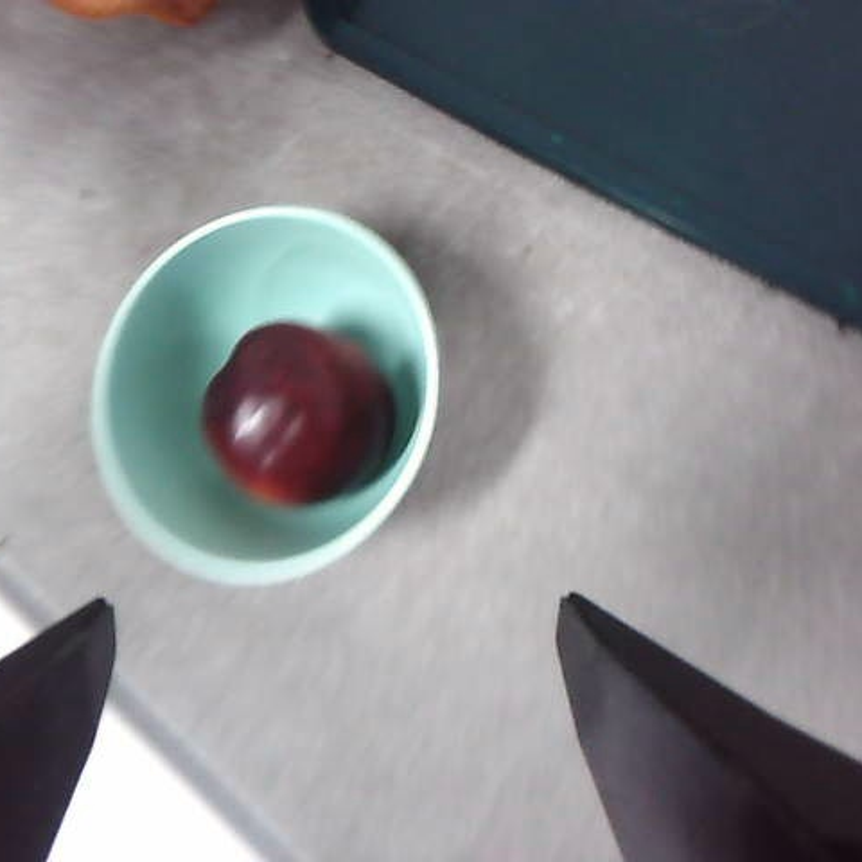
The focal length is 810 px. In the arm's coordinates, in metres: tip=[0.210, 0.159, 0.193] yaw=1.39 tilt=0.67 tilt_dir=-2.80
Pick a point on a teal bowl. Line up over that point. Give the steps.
Teal bowl: pixel (268, 264)
Where the gripper would land: (515, 608)
Error right in the picture ≈ -0.079 m
Error up in the picture ≈ 0.122 m
Picture right, in the arm's axes = (cos(yaw), sin(yaw)) = (cos(1.39), sin(1.39)) = (0.180, 0.984)
Picture up, in the arm's axes = (-sin(yaw), cos(yaw)) = (-0.984, 0.180)
Move = error right × picture right + error up × picture up = -0.079 × (0.180, 0.984) + 0.122 × (-0.984, 0.180) = (-0.134, -0.056) m
Goal = tip + move = (0.210, 0.159) + (-0.134, -0.056) = (0.076, 0.103) m
Distance to move = √((-0.134)² + (-0.056)²) = 0.145 m
Lined up already (within 0.02 m)? 0.145 ≥ 0.02, so no
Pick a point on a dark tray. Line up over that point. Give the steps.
Dark tray: pixel (735, 121)
Where the gripper would land: (515, 608)
Error right in the picture ≈ 0.079 m
Error up in the picture ≈ 0.163 m
Picture right, in the arm's axes = (cos(yaw), sin(yaw)) = (cos(1.39), sin(1.39)) = (0.180, 0.984)
Picture up, in the arm's axes = (-sin(yaw), cos(yaw)) = (-0.984, 0.180)
Move = error right × picture right + error up × picture up = 0.079 × (0.180, 0.984) + 0.163 × (-0.984, 0.180) = (-0.146, 0.107) m
Goal = tip + move = (0.210, 0.159) + (-0.146, 0.107) = (0.064, 0.266) m
Distance to move = √((-0.146)² + 0.107²) = 0.181 m
Lined up already (within 0.02 m)? 0.181 ≥ 0.02, so no
